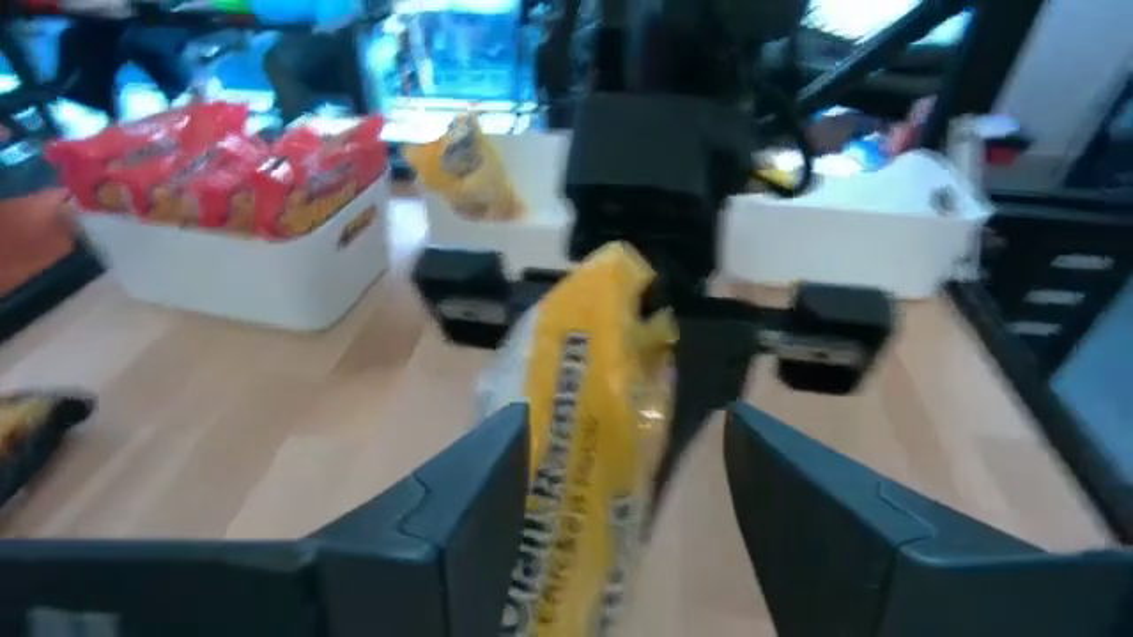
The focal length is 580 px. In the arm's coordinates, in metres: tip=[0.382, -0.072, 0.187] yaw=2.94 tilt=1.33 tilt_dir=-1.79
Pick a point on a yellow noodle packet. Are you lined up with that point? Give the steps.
Yellow noodle packet: at (585, 441)
Where the gripper would land, going straight down: below the image
Offset right in the image ≈ -0.007 m
Offset up in the image ≈ 0.008 m
Image right, in the arm's axes = (cos(yaw), sin(yaw)) = (cos(2.94), sin(2.94)) = (-0.980, 0.200)
Image up, in the arm's axes = (-sin(yaw), cos(yaw)) = (-0.200, -0.980)
Move = offset right × image right + offset up × image up = -0.007 × (-0.980, 0.200) + 0.008 × (-0.200, -0.980) = (0.005, -0.009) m
New position = tip + move = (0.382, -0.072) + (0.005, -0.009) = (0.387, -0.081) m
Length of the move = √(0.005² + (-0.009)²) = 0.010 m
Lined up (within 0.02 m)? 0.010 < 0.02, so yes
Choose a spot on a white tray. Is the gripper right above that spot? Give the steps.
White tray: at (248, 266)
Where the gripper would land, going straight down: below the image
Offset right in the image ≈ -0.223 m
Offset up in the image ≈ 0.260 m
Image right, in the arm's axes = (cos(yaw), sin(yaw)) = (cos(2.94), sin(2.94)) = (-0.980, 0.200)
Image up, in the arm's axes = (-sin(yaw), cos(yaw)) = (-0.200, -0.980)
Move = offset right × image right + offset up × image up = -0.223 × (-0.980, 0.200) + 0.260 × (-0.200, -0.980) = (0.167, -0.299) m
New position = tip + move = (0.382, -0.072) + (0.167, -0.299) = (0.549, -0.371) m
Length of the move = √(0.167² + (-0.299)²) = 0.342 m
Lined up (within 0.02 m)? 0.342 ≥ 0.02, so no
